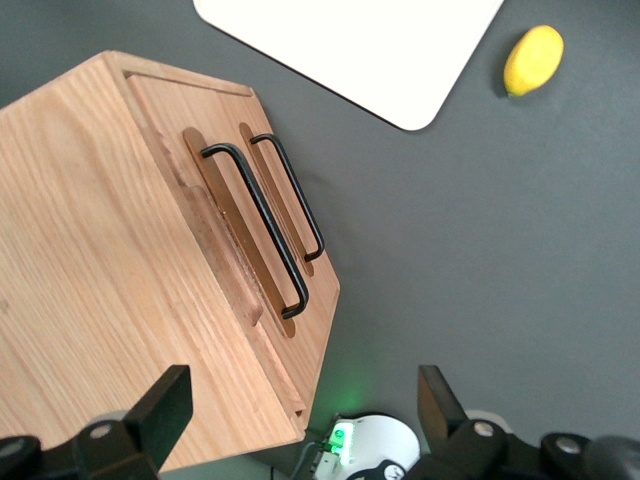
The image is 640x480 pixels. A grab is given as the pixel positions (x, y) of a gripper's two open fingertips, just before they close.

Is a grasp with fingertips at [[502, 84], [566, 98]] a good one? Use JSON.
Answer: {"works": false, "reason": "slips"}

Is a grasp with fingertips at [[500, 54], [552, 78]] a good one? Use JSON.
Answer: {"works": true}

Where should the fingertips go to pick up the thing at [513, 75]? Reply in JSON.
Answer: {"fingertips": [[503, 43], [554, 80]]}

